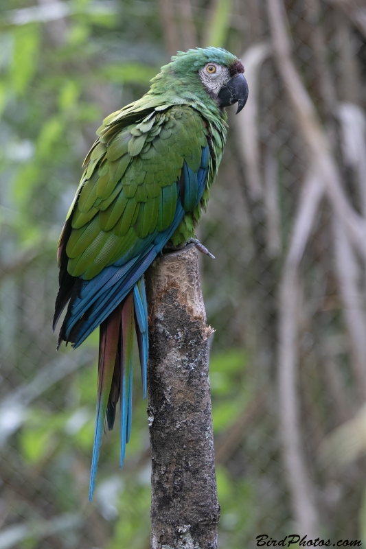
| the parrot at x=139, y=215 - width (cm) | 11.5 |
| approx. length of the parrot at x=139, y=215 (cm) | 43.0 |
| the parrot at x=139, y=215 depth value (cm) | 80.9 |
